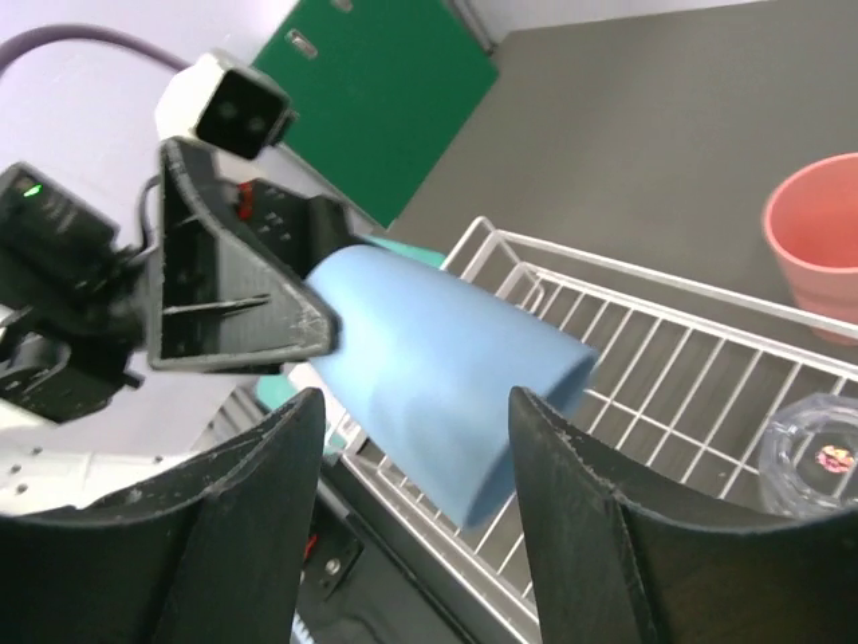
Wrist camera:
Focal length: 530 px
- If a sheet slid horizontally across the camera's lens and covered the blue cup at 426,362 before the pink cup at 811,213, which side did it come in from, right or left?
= left
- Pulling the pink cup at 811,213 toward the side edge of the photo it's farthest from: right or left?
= left
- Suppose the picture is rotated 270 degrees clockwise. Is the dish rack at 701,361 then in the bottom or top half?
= top
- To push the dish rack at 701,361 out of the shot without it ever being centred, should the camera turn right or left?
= left
